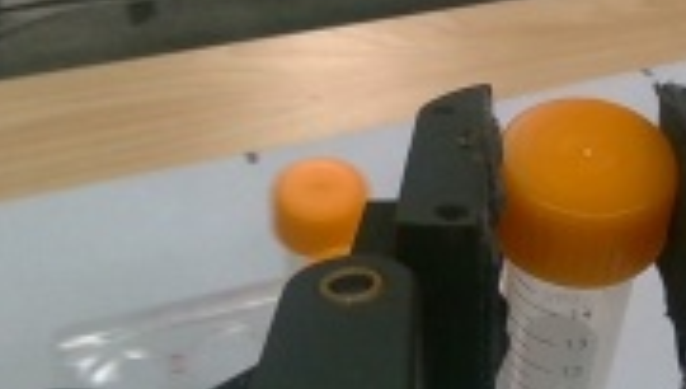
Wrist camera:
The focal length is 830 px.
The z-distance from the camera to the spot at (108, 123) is forty centimetres.
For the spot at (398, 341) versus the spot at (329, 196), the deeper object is the spot at (329, 196).
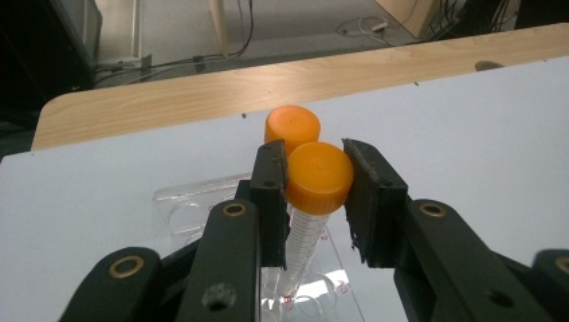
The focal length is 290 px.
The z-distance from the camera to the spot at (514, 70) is thirty-six centimetres.
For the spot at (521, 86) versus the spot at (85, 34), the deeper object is the spot at (85, 34).
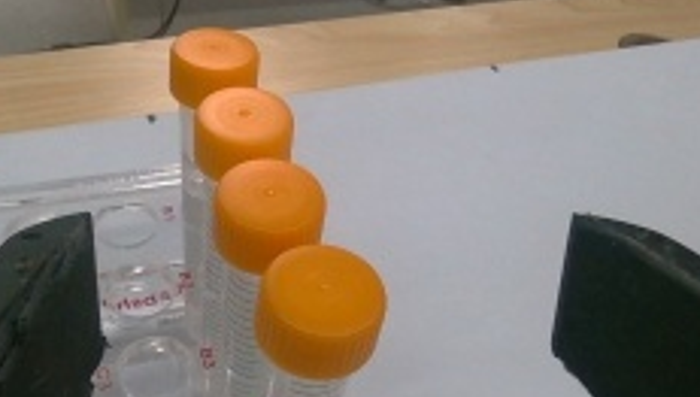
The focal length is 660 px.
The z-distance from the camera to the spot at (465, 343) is twenty-five centimetres.
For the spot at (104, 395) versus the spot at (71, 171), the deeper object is the spot at (71, 171).
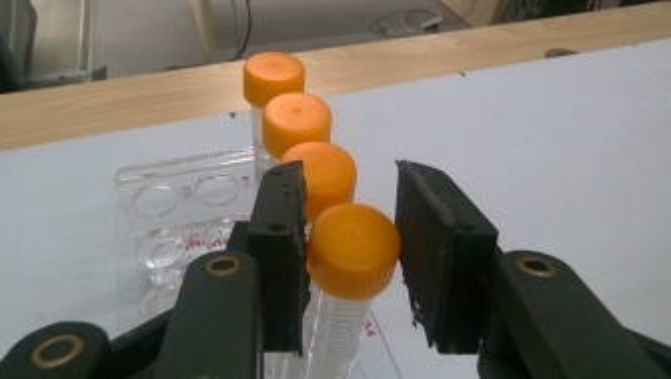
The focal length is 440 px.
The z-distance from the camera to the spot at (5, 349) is nineteen centimetres.
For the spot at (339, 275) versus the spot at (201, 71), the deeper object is the spot at (201, 71).
